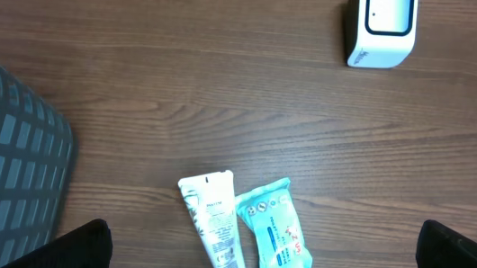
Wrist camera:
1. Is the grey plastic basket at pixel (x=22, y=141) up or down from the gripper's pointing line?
You'd move down.
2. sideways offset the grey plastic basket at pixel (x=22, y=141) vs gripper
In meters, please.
I'd say 0.218 m to the left.
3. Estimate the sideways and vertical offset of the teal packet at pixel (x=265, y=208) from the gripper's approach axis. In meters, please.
Move 0.007 m to the right and 0.188 m down.
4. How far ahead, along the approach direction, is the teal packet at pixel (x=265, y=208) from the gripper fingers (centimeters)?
Estimated 23.4 cm.
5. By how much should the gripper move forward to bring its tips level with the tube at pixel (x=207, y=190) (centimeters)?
24.0 cm more.
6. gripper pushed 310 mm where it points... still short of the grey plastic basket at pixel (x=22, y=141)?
No
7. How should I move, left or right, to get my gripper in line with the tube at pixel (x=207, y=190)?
Should be left.
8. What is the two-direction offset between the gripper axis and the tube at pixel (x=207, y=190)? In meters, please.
The in-plane displacement from the gripper axis to the tube at pixel (x=207, y=190) amounts to 0.069 m to the left and 0.164 m down.
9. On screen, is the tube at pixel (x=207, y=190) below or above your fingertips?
The tube at pixel (x=207, y=190) appears above the fingertips in the frame.
